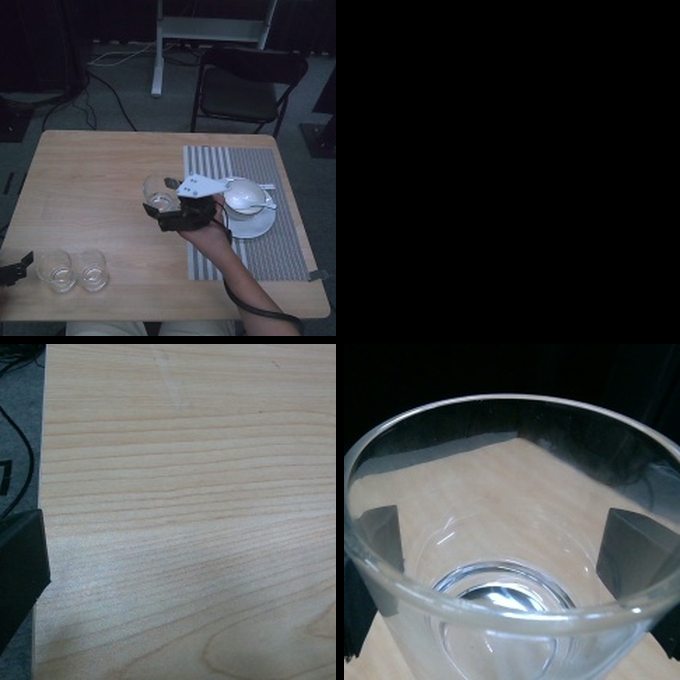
The z-distance from the camera to the spot at pixel x=630, y=397 is 139 centimeters.
From the lens, the spot at pixel x=666, y=378 is about 132 centimeters away.
Seen from the camera, the spot at pixel x=614, y=381 lies at a depth of 139 centimeters.
In camera coordinates, the spot at pixel x=675, y=647 has a depth of 8 centimeters.
The image puts the spot at pixel x=649, y=656 at a depth of 32 centimeters.
The spot at pixel x=630, y=403 is at a depth of 140 centimeters.
The 3D distance between the spot at pixel x=649, y=656 and the spot at pixel x=630, y=403 comes to 129 centimeters.
